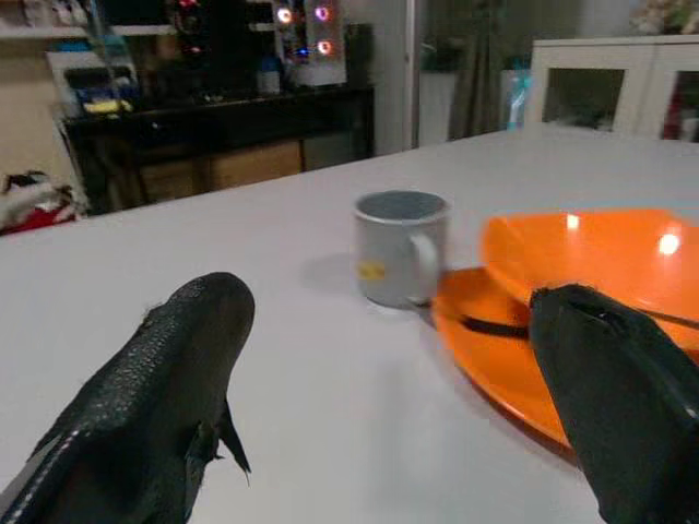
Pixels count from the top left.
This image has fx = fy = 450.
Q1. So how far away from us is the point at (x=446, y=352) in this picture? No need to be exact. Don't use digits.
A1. three hundred fourteen millimetres

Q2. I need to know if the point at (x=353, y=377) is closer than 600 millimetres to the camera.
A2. yes

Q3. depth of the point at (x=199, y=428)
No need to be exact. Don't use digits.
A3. seventy-three millimetres

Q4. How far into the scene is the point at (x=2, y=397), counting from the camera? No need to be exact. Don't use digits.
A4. two hundred ninety-one millimetres

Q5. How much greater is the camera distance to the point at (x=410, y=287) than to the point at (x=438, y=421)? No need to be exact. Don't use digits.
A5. ninety millimetres

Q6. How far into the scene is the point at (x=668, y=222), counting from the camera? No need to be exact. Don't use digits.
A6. three hundred forty-five millimetres

